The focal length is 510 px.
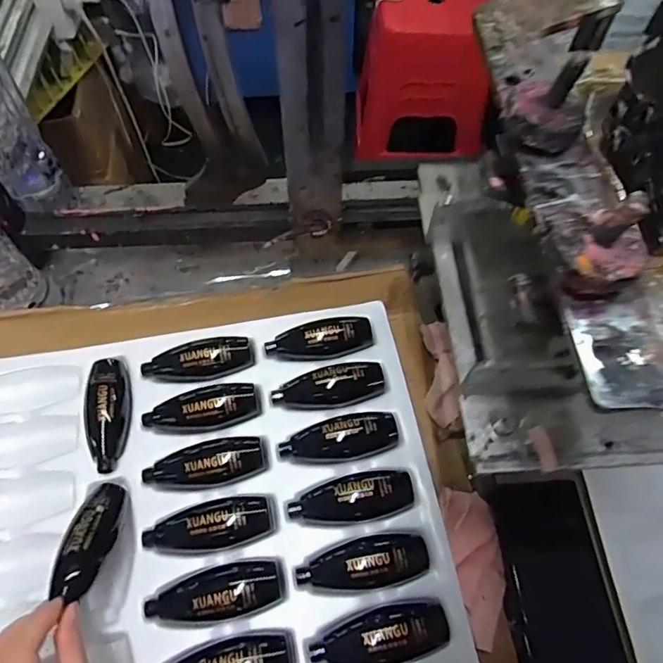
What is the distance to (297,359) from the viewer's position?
0.491m

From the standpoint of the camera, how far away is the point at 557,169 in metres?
0.208

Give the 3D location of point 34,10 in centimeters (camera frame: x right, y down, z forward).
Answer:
(-54.7, -59.0, 94.4)

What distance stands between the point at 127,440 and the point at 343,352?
8.28 inches

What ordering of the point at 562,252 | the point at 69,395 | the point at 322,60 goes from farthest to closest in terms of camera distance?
1. the point at 69,395
2. the point at 322,60
3. the point at 562,252

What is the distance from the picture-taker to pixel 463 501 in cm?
42.9

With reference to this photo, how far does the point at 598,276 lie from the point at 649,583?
35.7 centimetres

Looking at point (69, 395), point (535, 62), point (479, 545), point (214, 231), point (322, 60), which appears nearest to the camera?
point (535, 62)

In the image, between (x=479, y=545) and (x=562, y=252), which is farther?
(x=479, y=545)

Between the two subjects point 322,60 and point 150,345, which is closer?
point 322,60

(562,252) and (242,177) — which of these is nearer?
(562,252)

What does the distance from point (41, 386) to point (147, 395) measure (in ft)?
0.334

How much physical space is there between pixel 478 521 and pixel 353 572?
0.115 meters

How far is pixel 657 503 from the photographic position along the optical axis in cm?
42.5

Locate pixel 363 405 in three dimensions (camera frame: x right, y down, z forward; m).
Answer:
(0.030, 0.068, 0.474)

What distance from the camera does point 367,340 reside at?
0.497 metres

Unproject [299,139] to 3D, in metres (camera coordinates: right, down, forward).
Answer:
(-0.027, -0.161, 0.430)

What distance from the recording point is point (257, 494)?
432 mm

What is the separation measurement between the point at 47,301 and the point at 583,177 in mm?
537

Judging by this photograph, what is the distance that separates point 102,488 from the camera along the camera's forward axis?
16.51 inches

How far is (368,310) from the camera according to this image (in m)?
0.505

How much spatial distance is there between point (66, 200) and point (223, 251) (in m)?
0.180

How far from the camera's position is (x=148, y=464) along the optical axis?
44.1cm
